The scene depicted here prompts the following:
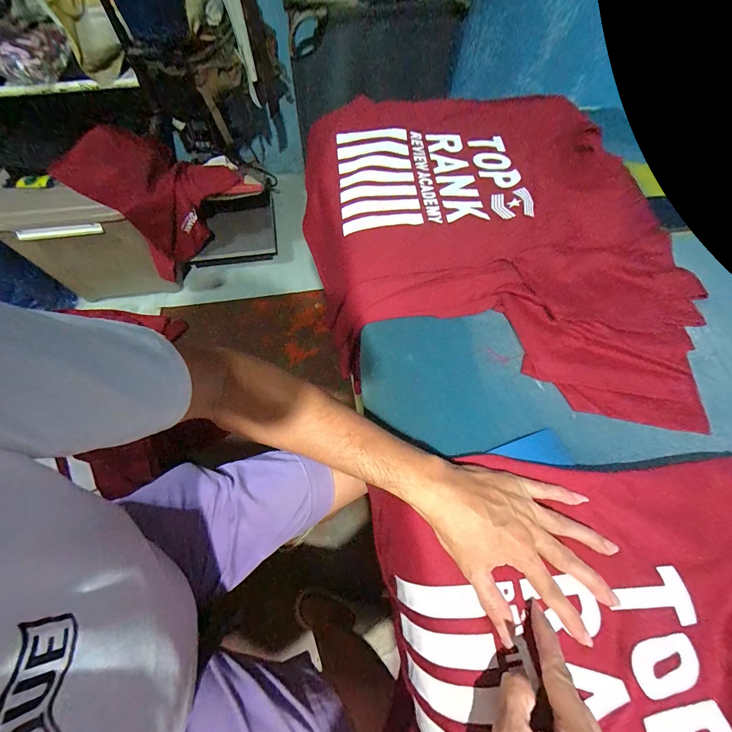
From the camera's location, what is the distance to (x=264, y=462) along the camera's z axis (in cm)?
52.8

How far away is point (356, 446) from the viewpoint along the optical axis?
0.311 metres

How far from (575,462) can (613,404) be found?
0.090 metres

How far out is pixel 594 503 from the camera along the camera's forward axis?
1.097ft

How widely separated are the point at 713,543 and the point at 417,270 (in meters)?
0.431

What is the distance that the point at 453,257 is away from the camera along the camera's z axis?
0.467m

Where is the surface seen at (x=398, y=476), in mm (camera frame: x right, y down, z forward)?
(30, 103, 303)

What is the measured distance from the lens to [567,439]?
380mm

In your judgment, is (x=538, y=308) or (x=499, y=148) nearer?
(x=538, y=308)

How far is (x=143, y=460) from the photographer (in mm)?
510

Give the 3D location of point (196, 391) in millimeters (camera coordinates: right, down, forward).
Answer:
(-165, 25, 317)

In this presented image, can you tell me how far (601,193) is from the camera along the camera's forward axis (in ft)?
1.680

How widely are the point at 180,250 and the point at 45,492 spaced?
1.179 meters

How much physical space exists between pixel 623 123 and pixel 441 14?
3.906 ft

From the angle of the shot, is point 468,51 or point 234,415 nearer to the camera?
point 234,415

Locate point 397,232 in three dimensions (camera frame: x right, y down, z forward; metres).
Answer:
(0.050, -0.207, 0.508)

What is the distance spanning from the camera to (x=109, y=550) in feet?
0.826

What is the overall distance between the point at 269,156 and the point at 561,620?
1.824 meters

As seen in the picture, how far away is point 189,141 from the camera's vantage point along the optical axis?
4.091 feet

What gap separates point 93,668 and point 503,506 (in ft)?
1.080

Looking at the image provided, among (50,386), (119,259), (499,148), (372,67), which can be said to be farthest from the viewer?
(372,67)

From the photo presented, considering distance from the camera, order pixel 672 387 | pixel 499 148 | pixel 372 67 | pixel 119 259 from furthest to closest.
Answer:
1. pixel 372 67
2. pixel 119 259
3. pixel 499 148
4. pixel 672 387

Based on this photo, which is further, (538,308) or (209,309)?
(209,309)
